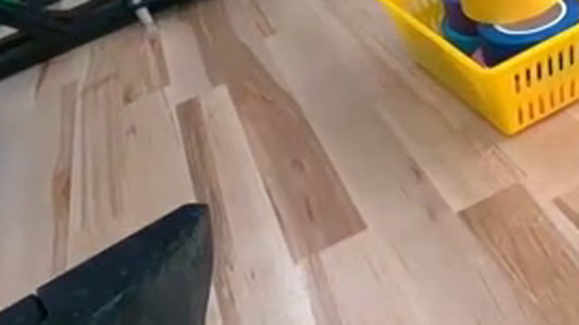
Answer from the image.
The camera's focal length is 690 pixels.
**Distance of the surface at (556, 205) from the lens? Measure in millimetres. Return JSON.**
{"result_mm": 333}

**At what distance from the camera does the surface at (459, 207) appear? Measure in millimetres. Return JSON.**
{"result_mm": 357}

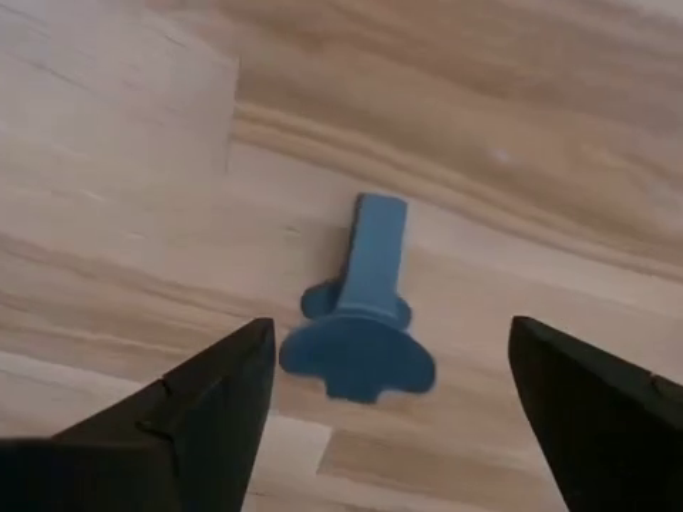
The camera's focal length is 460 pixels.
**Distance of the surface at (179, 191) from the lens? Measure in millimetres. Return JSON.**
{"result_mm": 140}

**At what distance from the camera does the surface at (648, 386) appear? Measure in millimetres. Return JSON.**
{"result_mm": 70}

